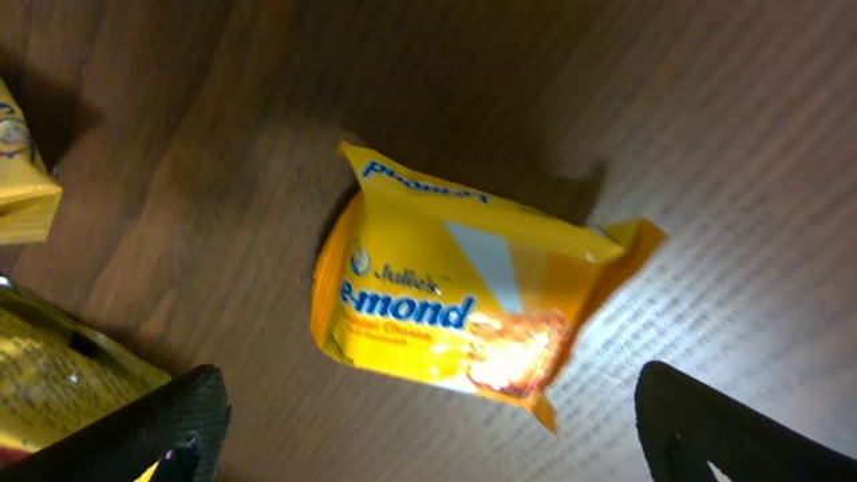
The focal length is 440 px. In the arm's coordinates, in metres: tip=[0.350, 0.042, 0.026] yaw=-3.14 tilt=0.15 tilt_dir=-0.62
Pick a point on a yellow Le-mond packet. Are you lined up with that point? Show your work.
Yellow Le-mond packet: pixel (462, 283)
Going straight down, the gripper lands at: (430, 364)
Offset right in the image ≈ 0.007 m
Offset up in the image ≈ 0.022 m
Image right, in the arm's axes = (cos(yaw), sin(yaw)) = (cos(-3.14), sin(-3.14)) = (-1.000, -0.002)
Image up, in the arm's axes = (-sin(yaw), cos(yaw)) = (0.002, -1.000)
Move = offset right × image right + offset up × image up = 0.007 × (-1.000, -0.002) + 0.022 × (0.002, -1.000) = (-0.007, -0.022) m
New position = tip + move = (0.350, 0.042) + (-0.007, -0.022) = (0.343, 0.020) m
Distance to move = √((-0.007)² + (-0.022)²) = 0.023 m
Lined up (within 0.02 m)? 0.023 ≥ 0.02, so no
